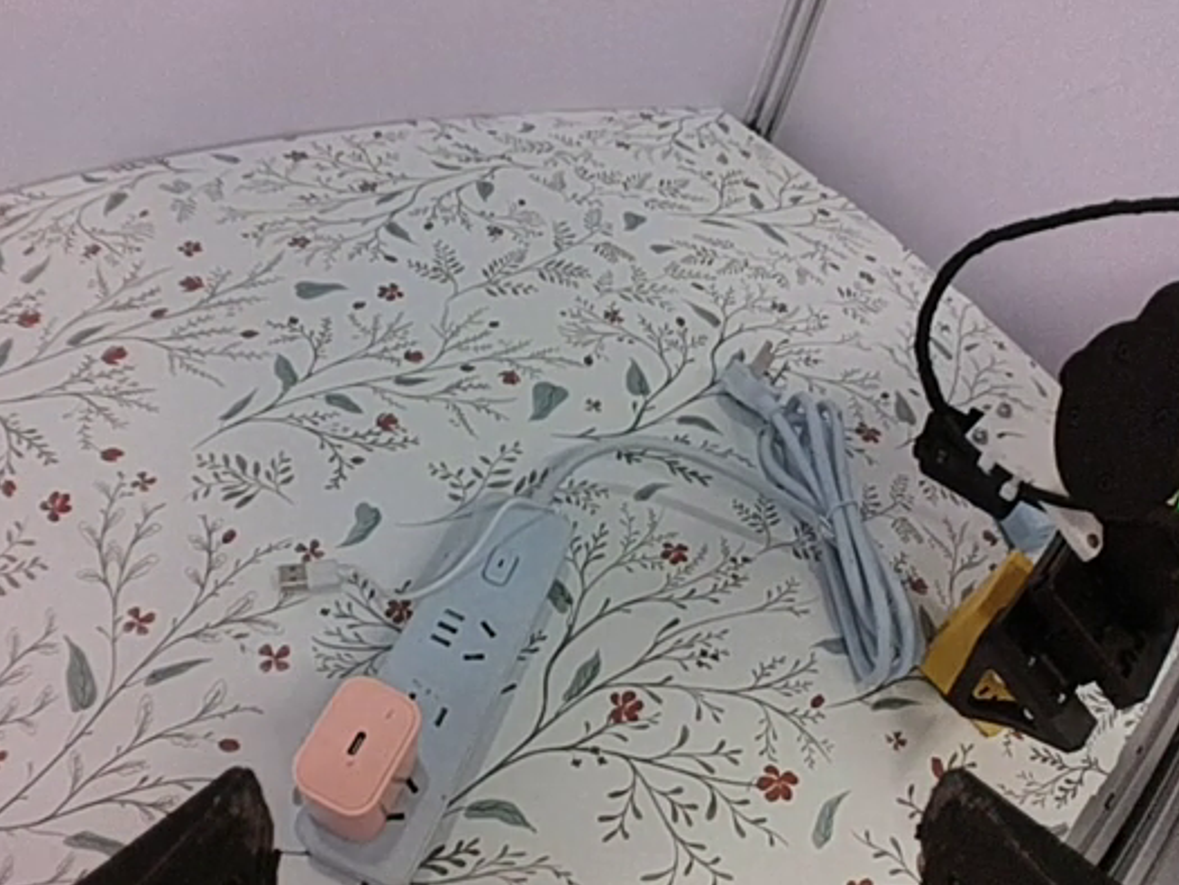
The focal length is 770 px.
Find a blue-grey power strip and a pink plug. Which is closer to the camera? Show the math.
Blue-grey power strip: at (454, 659), depth ≈ 27.6 cm
Pink plug: at (355, 760), depth ≈ 20.1 cm
Depths: 20.1 < 27.6
Answer: pink plug
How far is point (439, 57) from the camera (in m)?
0.597
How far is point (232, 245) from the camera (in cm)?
45.6
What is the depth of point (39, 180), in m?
0.460
